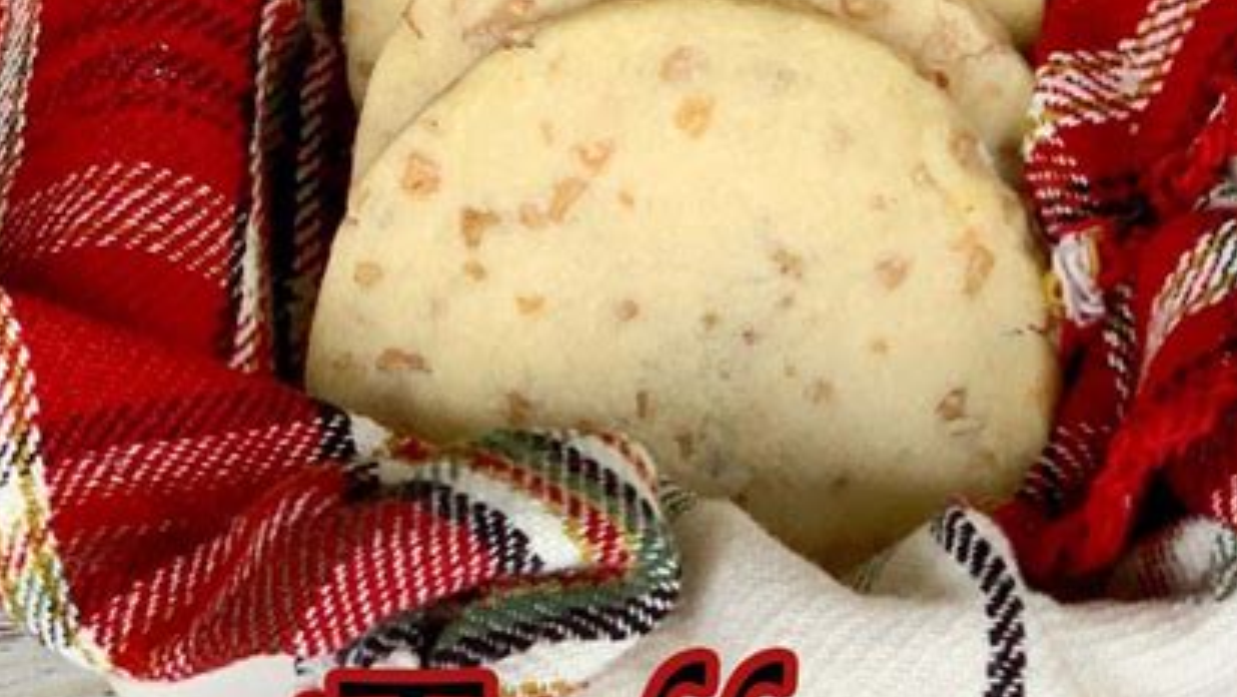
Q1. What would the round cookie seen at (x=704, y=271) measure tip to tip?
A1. about 0.071 meters

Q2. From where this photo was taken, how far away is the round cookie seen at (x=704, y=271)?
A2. about 0.426 meters

